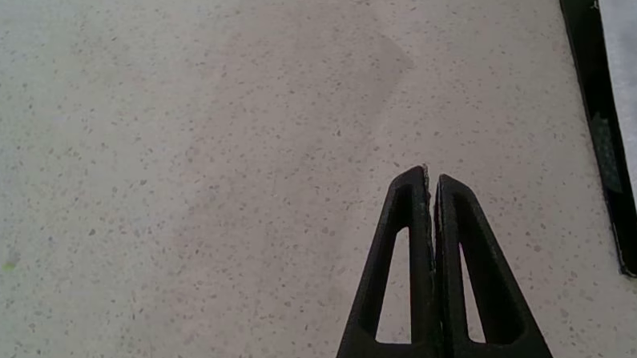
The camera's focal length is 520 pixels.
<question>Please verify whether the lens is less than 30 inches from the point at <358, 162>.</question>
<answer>Yes</answer>
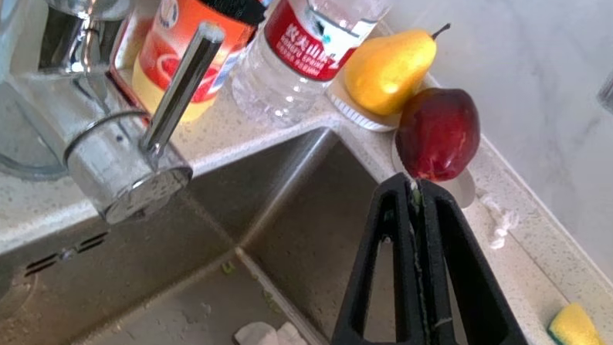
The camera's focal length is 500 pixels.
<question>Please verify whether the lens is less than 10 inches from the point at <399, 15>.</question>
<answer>No</answer>
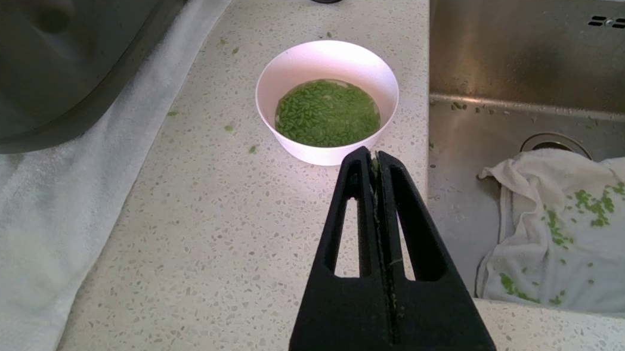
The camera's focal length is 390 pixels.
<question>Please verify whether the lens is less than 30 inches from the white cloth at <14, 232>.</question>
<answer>Yes</answer>
